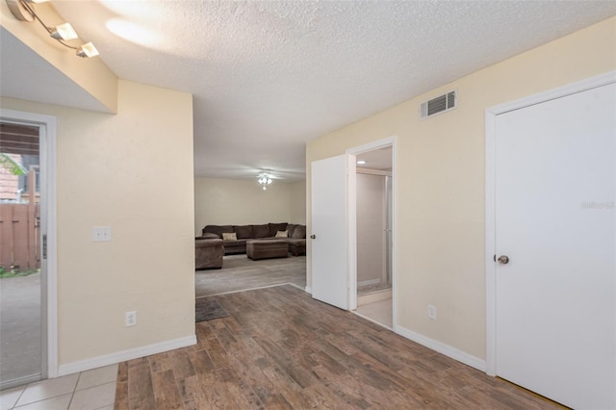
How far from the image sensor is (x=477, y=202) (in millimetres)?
2201

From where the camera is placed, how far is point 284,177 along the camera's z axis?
865cm

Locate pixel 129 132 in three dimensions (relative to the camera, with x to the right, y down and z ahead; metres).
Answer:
(-1.60, -0.65, 2.38)

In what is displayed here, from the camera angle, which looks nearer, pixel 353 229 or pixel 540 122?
pixel 540 122

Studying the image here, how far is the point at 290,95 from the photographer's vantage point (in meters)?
2.63

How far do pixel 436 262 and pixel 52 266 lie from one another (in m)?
3.27

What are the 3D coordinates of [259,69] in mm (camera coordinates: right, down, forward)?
(-390, -1085, 2139)

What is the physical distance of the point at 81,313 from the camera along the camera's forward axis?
2207mm

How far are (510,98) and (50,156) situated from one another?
3609 mm

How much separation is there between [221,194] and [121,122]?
22.2ft

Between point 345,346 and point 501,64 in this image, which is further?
point 345,346

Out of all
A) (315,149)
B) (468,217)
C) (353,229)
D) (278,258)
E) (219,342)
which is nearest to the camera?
(468,217)

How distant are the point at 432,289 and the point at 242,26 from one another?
263 cm

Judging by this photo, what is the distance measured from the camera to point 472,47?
1864 millimetres

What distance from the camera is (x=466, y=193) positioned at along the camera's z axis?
2279mm

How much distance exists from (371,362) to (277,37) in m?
2.61

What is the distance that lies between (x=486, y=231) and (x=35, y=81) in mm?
3384

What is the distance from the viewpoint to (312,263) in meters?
4.12

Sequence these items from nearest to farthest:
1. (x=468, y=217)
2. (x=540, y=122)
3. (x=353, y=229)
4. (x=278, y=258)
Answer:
(x=540, y=122)
(x=468, y=217)
(x=353, y=229)
(x=278, y=258)

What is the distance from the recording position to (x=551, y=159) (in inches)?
71.7

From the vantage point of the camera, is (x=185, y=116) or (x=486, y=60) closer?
(x=486, y=60)

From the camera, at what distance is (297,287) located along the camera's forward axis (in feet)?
15.2

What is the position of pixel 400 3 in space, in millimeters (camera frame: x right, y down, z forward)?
(504, -1093, 1445)
